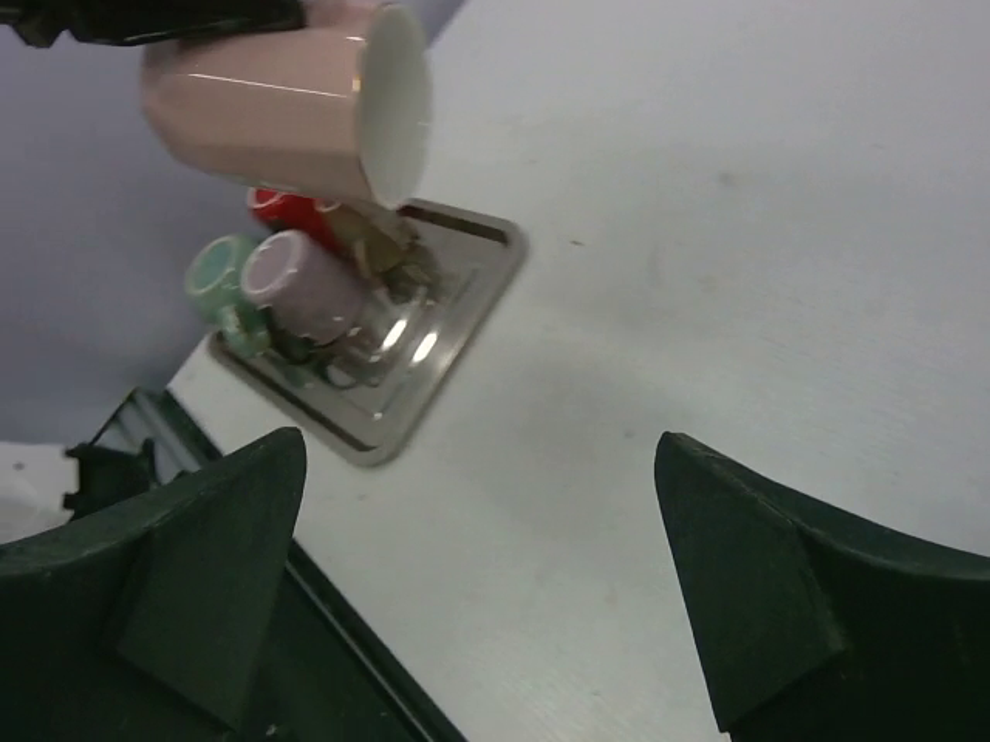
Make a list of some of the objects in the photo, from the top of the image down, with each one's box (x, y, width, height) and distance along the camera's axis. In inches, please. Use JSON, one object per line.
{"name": "red cup", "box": [246, 187, 100, 71], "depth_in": 24.6}
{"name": "silver metal tray", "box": [209, 201, 318, 266], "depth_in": 22.4}
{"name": "light purple cup", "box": [241, 230, 129, 116], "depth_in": 22.4}
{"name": "green cup", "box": [184, 235, 87, 124], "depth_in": 24.2}

